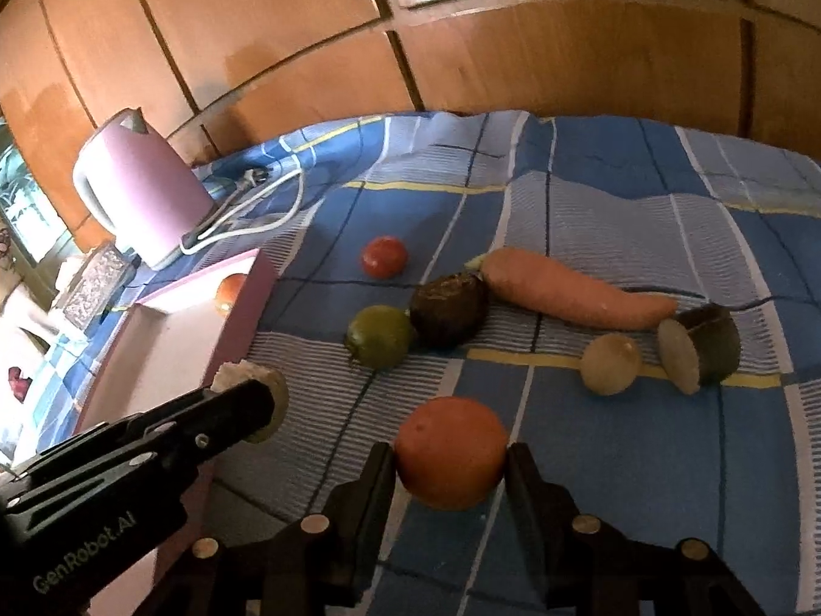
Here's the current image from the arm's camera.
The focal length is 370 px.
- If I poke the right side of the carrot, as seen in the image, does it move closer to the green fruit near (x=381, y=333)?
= yes
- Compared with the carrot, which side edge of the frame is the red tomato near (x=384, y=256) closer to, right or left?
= left
